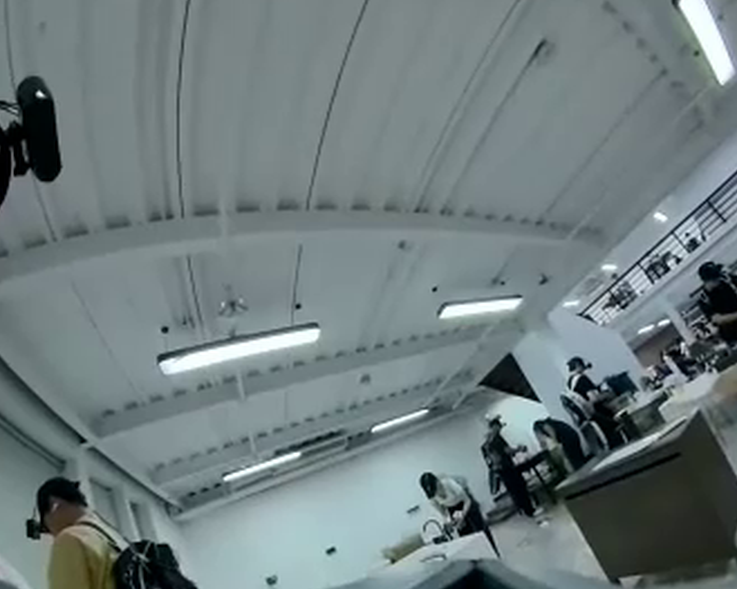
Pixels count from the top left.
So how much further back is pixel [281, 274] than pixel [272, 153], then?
approximately 0.68 m
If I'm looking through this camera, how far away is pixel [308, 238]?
approximately 2.05 m
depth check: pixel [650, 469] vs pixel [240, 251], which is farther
pixel [240, 251]
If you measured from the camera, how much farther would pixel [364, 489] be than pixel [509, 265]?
approximately 0.84 m
